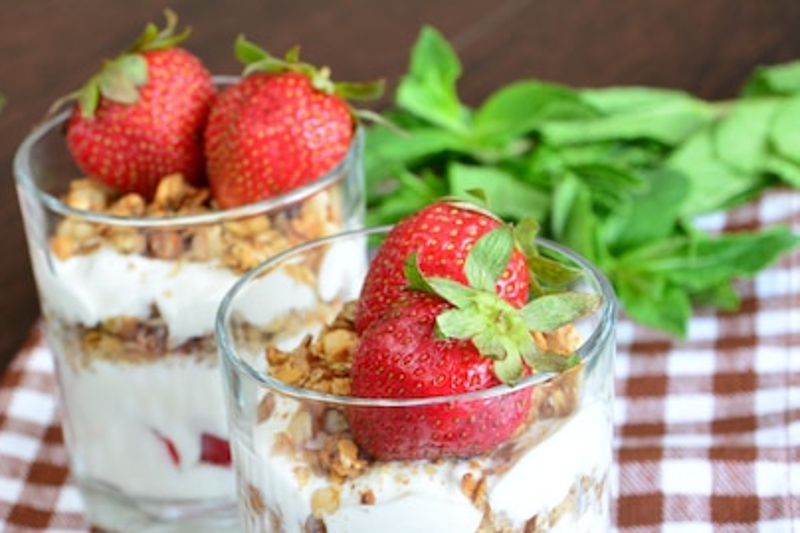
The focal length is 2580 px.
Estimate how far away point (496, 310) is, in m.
0.486
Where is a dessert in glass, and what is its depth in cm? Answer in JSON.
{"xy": [418, 526], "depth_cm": 49.4}
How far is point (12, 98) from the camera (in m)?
0.848
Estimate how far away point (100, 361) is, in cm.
60.1
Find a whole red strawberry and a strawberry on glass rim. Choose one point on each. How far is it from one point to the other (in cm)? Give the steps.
Whole red strawberry: at (143, 115), depth ≈ 59.5 cm
Strawberry on glass rim: at (454, 347), depth ≈ 48.6 cm
Difference across the image ≈ 8.2 cm
Depth difference = 59.5 - 48.6 = 10.9 cm
Total distance = √(difference across the image² + depth difference²) = √(8.2² + 10.9²) = 13.6 cm
